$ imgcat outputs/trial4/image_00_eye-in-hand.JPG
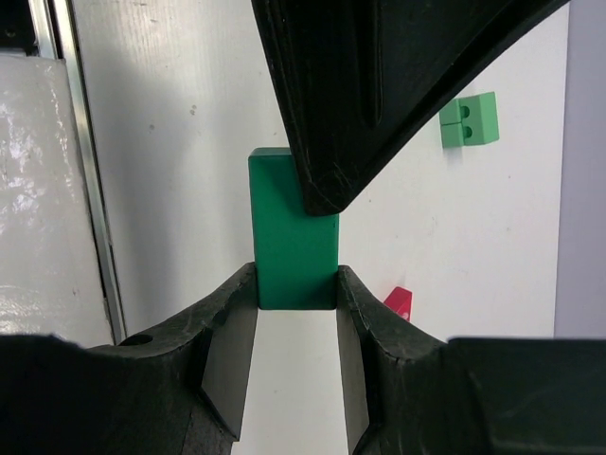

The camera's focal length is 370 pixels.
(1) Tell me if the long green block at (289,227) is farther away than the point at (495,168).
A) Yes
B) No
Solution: B)
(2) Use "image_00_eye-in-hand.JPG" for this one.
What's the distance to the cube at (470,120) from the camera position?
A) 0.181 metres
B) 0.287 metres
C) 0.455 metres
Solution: C)
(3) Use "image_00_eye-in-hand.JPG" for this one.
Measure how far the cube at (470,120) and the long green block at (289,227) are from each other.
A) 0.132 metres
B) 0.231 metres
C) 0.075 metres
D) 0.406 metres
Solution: D)
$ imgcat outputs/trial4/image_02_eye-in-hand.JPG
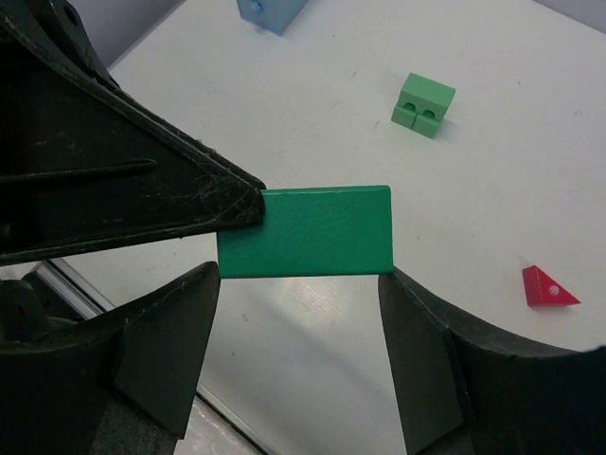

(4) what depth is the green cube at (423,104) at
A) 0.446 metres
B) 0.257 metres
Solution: A)
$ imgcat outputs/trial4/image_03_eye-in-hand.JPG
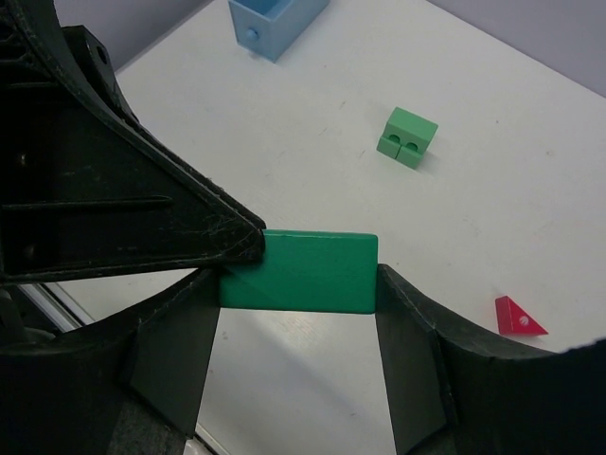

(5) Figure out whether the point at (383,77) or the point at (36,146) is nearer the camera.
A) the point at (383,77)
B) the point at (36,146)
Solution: B)
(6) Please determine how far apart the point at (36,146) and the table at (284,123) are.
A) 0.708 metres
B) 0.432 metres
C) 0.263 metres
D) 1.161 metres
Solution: B)
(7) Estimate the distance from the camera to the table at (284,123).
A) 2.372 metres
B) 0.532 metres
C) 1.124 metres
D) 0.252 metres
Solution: B)
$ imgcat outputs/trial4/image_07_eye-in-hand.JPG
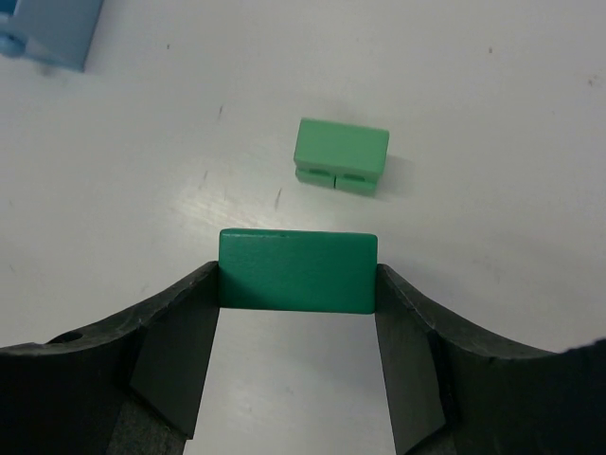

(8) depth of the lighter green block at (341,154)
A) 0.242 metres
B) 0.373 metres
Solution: A)
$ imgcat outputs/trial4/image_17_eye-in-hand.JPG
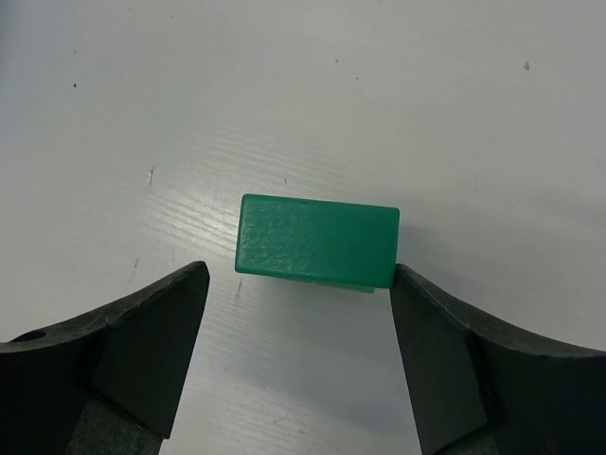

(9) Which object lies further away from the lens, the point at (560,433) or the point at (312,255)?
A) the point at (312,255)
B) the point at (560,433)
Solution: A)
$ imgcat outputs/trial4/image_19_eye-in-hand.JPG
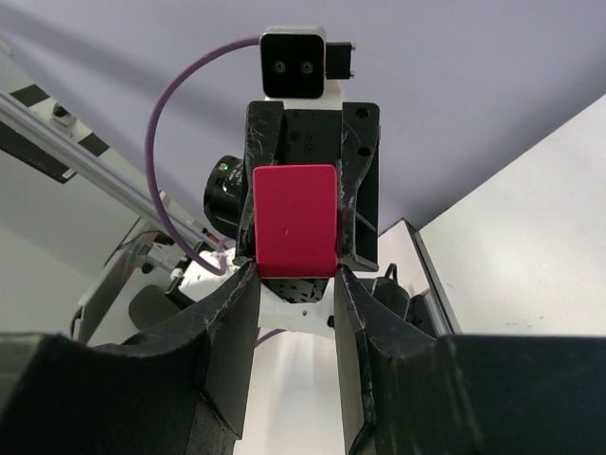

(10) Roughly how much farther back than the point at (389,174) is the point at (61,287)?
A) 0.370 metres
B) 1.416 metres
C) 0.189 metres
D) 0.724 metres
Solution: B)
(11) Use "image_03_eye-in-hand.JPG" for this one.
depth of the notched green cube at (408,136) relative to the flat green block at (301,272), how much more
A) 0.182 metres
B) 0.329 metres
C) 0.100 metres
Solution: B)
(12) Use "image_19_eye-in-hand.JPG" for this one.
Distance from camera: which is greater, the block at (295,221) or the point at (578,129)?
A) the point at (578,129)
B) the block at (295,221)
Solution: A)
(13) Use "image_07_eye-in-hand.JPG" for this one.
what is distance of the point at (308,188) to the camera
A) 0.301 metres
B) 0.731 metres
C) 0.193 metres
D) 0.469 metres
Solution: A)
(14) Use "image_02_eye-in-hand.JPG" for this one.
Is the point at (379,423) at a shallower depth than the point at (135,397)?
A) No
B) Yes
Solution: A)
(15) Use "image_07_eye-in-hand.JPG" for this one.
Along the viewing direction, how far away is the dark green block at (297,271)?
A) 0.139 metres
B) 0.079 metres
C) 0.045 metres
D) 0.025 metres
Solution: A)
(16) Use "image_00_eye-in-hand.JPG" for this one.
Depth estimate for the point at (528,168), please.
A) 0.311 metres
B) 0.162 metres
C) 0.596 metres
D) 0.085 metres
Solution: C)
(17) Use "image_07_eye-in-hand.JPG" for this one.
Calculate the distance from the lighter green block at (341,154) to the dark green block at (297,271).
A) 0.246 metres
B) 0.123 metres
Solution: B)
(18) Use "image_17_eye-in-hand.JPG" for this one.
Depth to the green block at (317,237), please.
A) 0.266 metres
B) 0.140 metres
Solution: B)
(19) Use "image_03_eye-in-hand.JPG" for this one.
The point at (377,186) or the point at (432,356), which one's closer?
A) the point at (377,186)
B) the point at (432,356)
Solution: B)
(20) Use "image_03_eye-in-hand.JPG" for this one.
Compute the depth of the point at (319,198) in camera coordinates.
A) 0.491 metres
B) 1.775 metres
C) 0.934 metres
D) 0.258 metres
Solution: A)
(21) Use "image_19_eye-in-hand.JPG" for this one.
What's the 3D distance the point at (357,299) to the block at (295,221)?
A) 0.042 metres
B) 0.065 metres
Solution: A)
